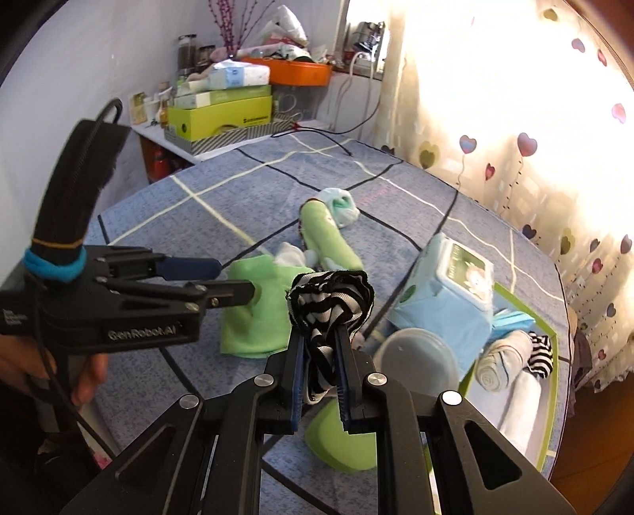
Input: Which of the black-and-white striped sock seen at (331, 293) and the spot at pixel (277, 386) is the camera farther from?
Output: The black-and-white striped sock seen at (331, 293).
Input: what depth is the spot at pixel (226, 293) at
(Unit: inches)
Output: 6.0 in.
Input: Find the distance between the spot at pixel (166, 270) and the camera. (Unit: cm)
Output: 16.6 cm.
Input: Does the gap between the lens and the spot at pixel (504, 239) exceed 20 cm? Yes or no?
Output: Yes.
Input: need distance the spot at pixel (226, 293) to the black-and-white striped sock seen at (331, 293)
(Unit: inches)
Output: 2.9 in.
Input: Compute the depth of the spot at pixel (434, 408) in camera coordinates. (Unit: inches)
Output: 2.5 in.
